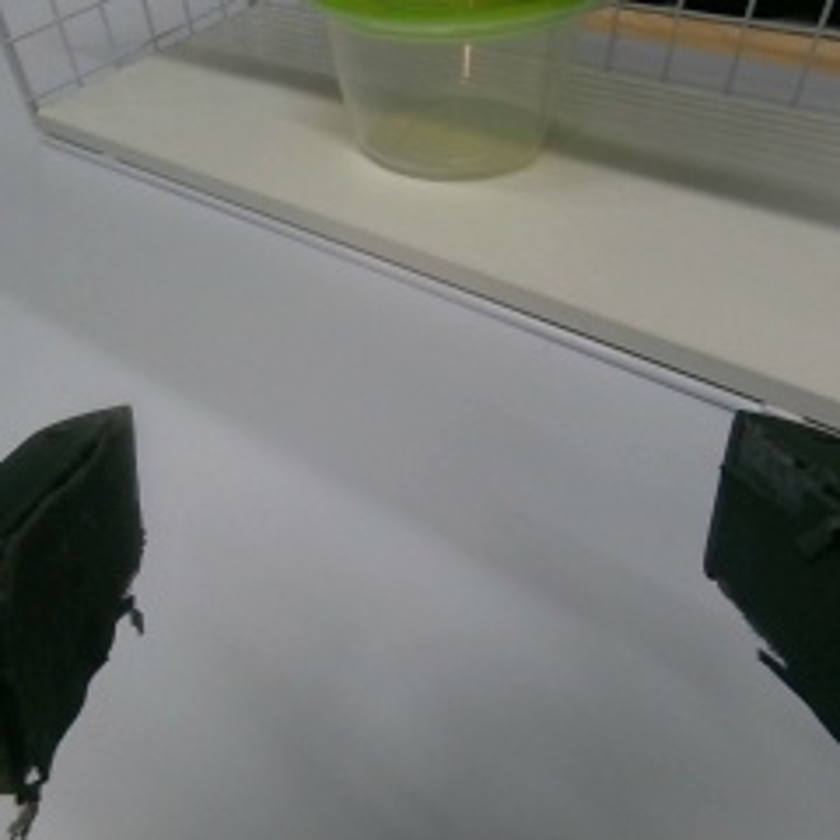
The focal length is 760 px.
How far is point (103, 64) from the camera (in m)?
0.38
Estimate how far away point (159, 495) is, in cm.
20.6
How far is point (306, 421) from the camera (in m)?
0.22
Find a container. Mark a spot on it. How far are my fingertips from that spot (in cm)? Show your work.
Where the fingertips would meet: pixel (409, 463), depth ≈ 11.2 cm
Container: pixel (449, 68), depth ≈ 24.4 cm
Forward = object depth - fingertip depth = 24.4 - 11.2 = 13.2 cm
Right of the fingertips ≈ 2.4 cm
Down from the fingertips ≈ -11.9 cm
Distance = √(forward² + right² + down²) = √(13.2² + 2.4² + (-11.9)²) = 17.9 cm
